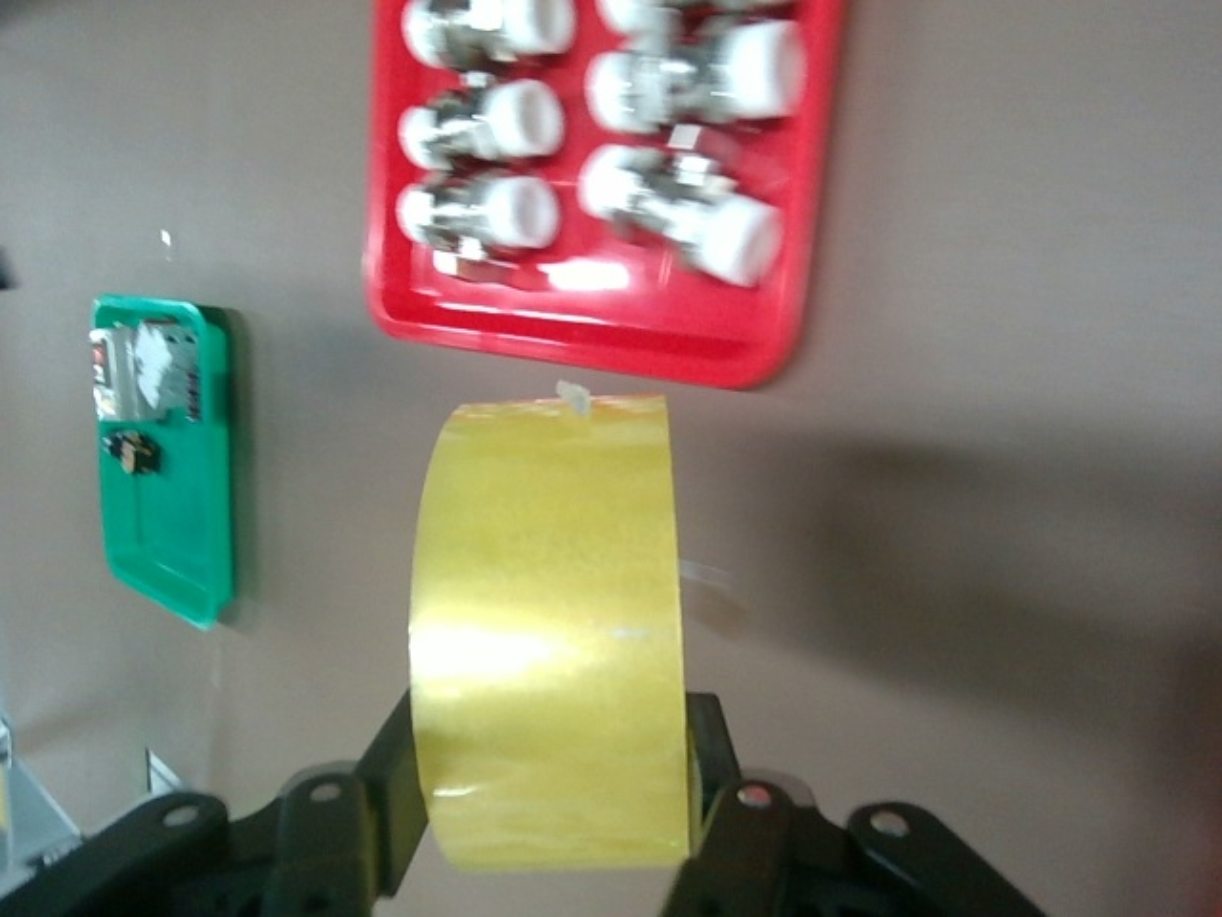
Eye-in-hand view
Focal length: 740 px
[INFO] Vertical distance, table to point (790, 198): 2.7 cm
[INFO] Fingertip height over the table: 25.3 cm
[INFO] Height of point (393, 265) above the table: 2.0 cm
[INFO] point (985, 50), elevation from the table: 0.0 cm
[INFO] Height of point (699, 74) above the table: 4.7 cm
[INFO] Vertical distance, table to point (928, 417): 0.0 cm
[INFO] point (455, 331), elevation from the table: 2.2 cm
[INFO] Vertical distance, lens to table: 37.2 cm
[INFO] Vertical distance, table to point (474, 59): 3.4 cm
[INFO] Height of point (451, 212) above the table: 4.8 cm
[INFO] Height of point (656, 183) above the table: 4.3 cm
